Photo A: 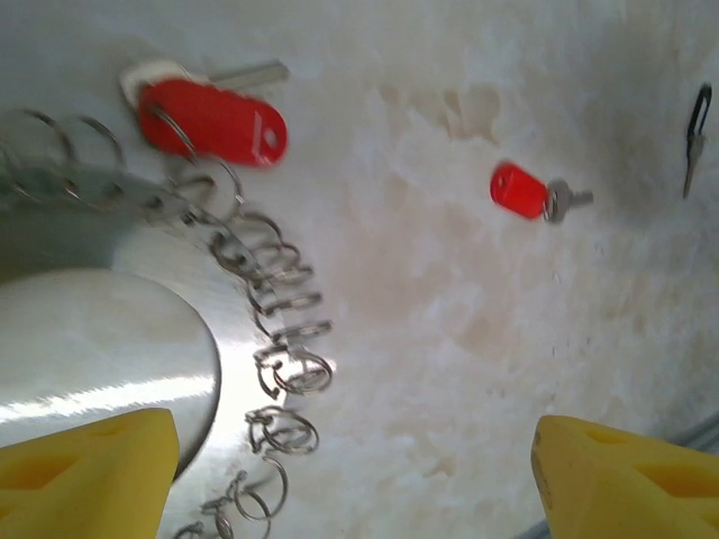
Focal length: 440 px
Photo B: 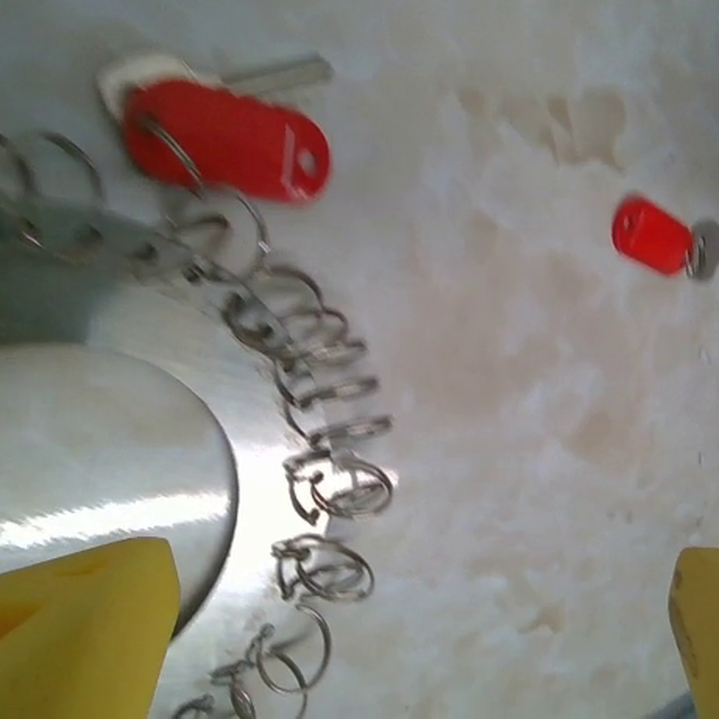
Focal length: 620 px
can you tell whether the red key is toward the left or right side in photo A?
left
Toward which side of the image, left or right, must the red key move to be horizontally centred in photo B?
right
